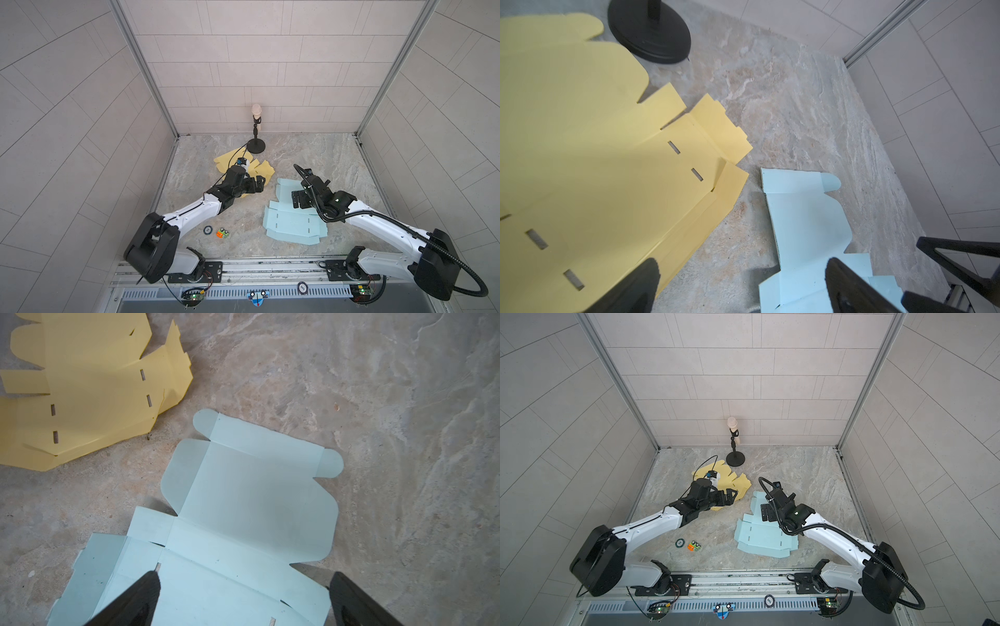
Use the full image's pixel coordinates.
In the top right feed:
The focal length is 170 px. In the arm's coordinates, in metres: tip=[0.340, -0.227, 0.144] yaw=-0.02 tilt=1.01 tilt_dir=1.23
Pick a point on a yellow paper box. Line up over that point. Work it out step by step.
Yellow paper box: pixel (594, 162)
Where the gripper would land: (688, 265)
Error right in the image ≈ -0.113 m
Error up in the image ≈ 0.094 m
Image right, in the arm's axes = (cos(yaw), sin(yaw)) = (cos(-0.02), sin(-0.02)) = (1.000, -0.020)
Image up, in the arm's axes = (-sin(yaw), cos(yaw)) = (0.020, 1.000)
Move = error right * image right + error up * image up = -0.113 * (1.000, -0.020) + 0.094 * (0.020, 1.000) = (-0.111, 0.096) m
Goal = tip + move = (0.340, -0.227) + (-0.111, 0.096) = (0.229, -0.131) m
Length of the move = sqrt((-0.111)^2 + 0.096^2) = 0.147 m
Lined up before the move (within 0.02 m)? 0.147 >= 0.02, so no
